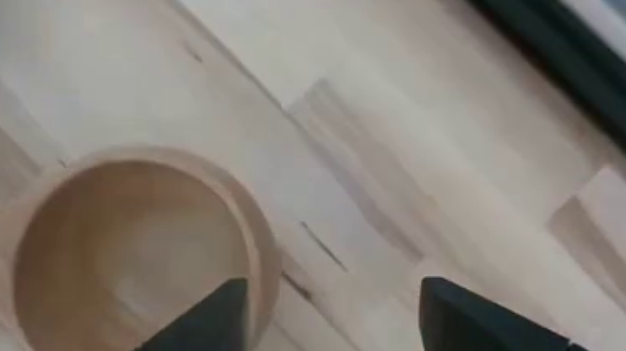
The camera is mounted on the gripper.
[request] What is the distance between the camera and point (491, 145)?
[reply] about 0.25 meters
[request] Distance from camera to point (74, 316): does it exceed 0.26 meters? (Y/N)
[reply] N
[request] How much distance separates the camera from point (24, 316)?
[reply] about 0.17 meters
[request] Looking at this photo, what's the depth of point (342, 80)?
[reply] about 0.25 meters
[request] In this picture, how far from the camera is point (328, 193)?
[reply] about 0.25 meters
